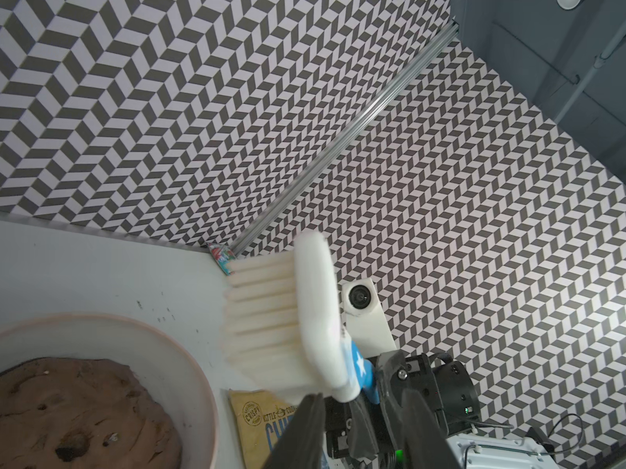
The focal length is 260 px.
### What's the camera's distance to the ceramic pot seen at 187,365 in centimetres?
30.9 centimetres

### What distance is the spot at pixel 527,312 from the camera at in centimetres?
61.8 centimetres

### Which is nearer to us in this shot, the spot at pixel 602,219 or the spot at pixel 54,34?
the spot at pixel 54,34

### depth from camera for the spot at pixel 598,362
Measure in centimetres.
54.8 centimetres

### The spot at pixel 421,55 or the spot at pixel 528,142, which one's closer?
the spot at pixel 528,142

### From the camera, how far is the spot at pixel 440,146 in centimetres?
74.1 centimetres

